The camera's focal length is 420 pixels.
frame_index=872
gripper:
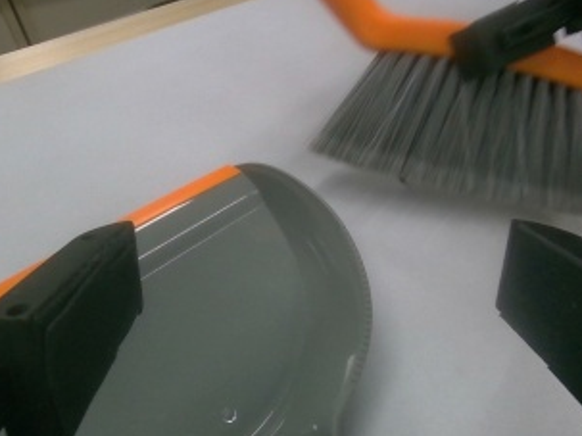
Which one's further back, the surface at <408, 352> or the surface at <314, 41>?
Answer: That would be the surface at <314, 41>.
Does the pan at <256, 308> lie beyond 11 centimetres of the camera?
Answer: Yes
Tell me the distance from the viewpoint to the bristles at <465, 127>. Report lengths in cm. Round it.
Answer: Depth: 20 centimetres.
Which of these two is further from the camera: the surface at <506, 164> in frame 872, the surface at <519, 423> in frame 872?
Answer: Probably the surface at <506, 164> in frame 872.
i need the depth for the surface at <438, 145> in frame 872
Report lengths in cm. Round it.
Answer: Maybe 21 centimetres.
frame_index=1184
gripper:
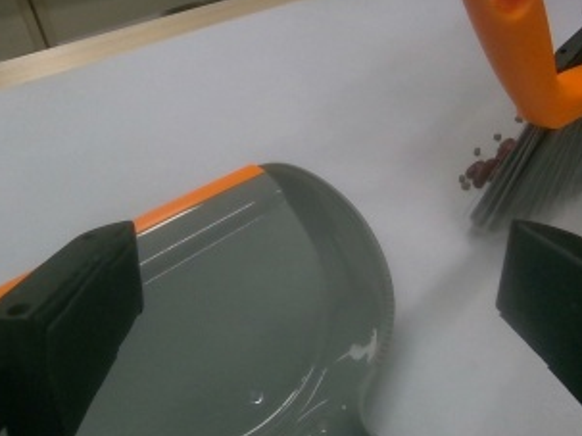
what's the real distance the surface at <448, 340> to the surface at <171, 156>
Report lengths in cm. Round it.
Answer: I'd say 19 centimetres.
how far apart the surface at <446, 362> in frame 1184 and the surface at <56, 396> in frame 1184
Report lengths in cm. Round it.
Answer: Close to 16 centimetres.
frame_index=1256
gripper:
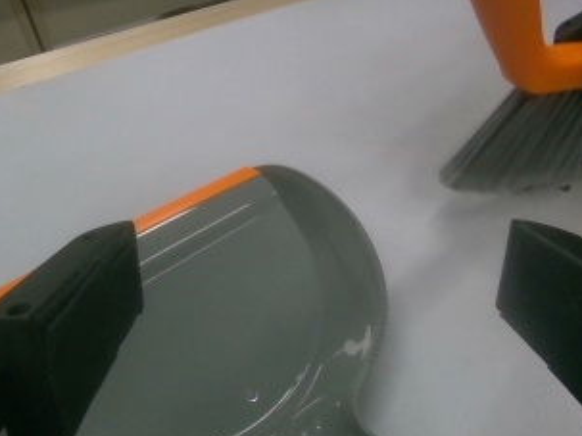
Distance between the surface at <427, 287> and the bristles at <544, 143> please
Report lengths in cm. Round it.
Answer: Around 10 centimetres, point to point.
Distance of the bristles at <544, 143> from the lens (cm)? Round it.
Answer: It's roughly 22 centimetres from the lens.
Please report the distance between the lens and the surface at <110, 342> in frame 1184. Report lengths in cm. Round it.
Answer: I'd say 8 centimetres.
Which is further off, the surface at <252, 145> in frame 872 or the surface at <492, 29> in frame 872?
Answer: The surface at <252, 145> in frame 872 is the more distant one.
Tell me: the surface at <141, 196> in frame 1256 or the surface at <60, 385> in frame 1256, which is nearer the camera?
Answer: The nearer one is the surface at <60, 385> in frame 1256.
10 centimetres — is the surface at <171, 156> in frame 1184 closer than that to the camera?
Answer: No
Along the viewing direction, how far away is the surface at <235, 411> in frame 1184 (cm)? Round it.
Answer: The surface at <235, 411> in frame 1184 sits about 16 centimetres away.
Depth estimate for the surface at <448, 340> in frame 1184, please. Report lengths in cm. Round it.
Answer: About 19 centimetres from the camera.
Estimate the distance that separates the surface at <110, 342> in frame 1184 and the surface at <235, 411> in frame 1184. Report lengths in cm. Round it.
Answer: 9 centimetres or so.
